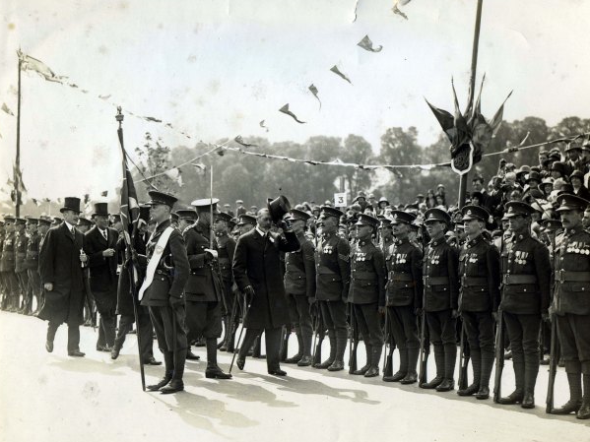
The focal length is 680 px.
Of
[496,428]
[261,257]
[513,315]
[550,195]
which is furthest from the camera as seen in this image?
[550,195]

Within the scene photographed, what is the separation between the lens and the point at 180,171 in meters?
11.0

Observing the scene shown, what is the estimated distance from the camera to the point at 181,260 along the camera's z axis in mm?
7351

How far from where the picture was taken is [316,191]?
14.7 meters

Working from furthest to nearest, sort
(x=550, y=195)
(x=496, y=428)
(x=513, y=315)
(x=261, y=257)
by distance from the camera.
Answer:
(x=550, y=195), (x=261, y=257), (x=513, y=315), (x=496, y=428)

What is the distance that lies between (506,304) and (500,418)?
1272mm

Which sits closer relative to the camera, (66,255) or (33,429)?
(33,429)

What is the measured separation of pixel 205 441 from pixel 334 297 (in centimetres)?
378

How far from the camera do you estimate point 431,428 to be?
20.5ft

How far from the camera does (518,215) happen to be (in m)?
7.31

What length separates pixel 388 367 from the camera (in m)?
8.58

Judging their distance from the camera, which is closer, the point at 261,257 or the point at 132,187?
the point at 132,187

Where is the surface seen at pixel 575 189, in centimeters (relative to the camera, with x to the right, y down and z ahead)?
(427, -48, 1033)

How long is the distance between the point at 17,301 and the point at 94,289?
572 cm

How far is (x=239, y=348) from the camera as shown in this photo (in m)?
9.02

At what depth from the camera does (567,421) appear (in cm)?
646

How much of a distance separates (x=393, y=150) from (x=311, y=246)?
641cm

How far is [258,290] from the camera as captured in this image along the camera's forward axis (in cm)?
871

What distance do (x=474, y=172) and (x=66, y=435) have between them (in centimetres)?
1362

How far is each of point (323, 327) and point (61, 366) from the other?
3545mm

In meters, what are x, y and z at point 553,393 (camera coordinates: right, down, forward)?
(2.56, 1.71, 6.74)

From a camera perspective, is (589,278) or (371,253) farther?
(371,253)

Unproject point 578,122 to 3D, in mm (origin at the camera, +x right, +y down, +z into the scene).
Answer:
(6147, -2134, 14705)
